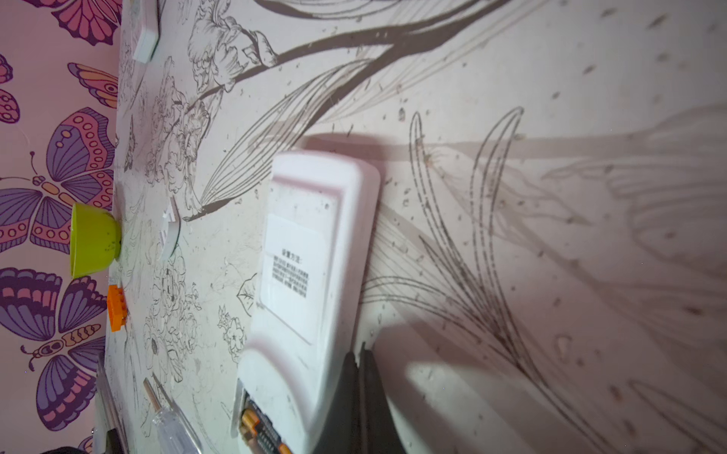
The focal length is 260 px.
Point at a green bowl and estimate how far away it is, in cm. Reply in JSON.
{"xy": [94, 226], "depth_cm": 38.7}
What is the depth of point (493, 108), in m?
0.074
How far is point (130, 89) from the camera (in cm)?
40.3
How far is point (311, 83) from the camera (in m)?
0.126
